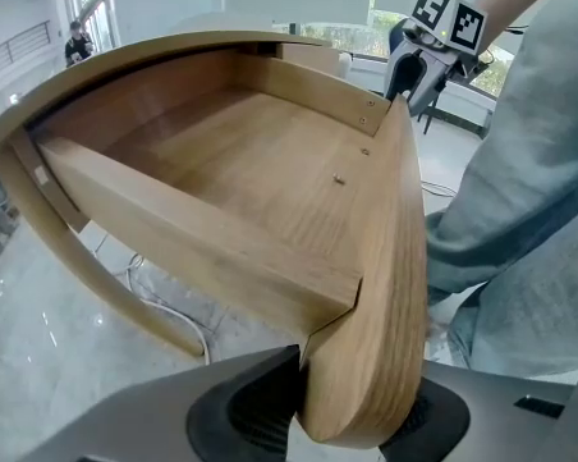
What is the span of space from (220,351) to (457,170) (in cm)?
131.4

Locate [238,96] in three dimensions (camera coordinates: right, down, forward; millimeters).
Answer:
(-93, -233, 308)

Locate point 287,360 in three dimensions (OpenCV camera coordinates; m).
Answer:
(-0.003, 0.065, 0.086)

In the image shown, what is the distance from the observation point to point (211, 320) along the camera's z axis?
41.6 cm

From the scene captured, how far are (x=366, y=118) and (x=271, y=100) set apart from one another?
0.164 metres

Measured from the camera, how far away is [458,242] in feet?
0.810

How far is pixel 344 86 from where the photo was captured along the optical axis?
27.6cm

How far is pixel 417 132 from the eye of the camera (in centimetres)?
115.6

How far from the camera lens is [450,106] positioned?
1.306 meters

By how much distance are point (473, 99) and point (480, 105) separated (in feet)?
0.295

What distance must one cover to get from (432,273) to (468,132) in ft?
6.738

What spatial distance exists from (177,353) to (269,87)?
57.1cm

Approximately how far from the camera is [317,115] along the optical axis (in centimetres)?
30.4

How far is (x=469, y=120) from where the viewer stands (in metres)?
1.269

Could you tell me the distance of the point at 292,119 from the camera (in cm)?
28.2

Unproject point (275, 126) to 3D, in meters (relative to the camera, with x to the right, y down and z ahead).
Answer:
(-0.022, -0.148, 0.263)

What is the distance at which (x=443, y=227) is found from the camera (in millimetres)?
278

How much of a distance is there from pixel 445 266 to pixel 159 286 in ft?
2.259
